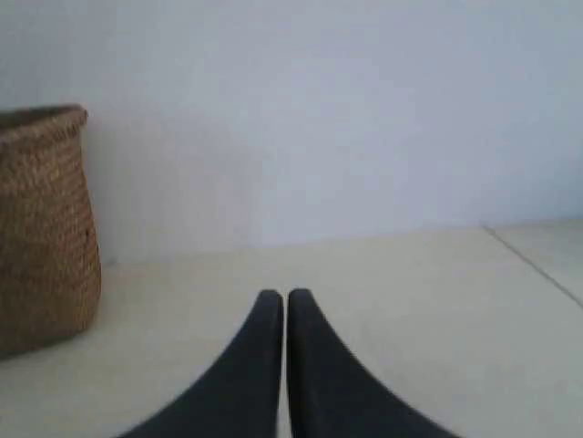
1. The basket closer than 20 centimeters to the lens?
no
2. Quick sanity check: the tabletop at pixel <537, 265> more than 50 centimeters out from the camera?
yes
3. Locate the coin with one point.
not in view
